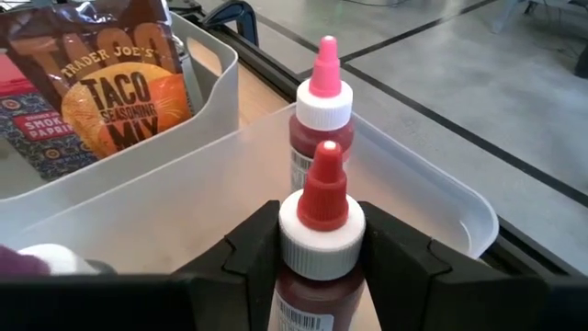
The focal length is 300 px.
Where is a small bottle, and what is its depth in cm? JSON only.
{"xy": [319, 283], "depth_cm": 9.1}
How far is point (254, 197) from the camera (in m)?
0.220
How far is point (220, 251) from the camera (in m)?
0.068
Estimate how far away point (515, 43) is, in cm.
226.1
